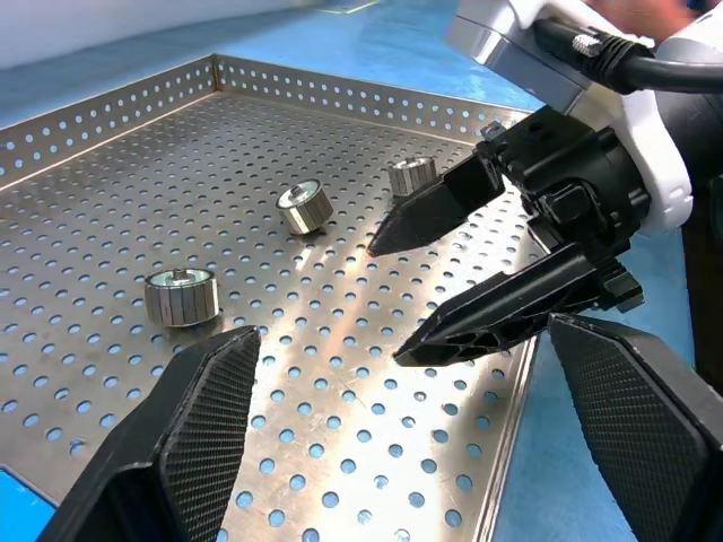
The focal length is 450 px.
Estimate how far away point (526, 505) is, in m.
0.174
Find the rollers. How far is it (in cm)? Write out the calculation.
Position in the image: (182, 298)
Endpoints: (145, 301), (217, 294)
Span in pixels = sqrt((217 - 145)**2 + (301 - 294)**2) = 72 px
Real span ~ 3.6 cm
Distance = focal length * real span / span in pixels = 450 * 3.6 / 72 = 22.5 cm
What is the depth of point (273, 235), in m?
0.302
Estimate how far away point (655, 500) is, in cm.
6.8
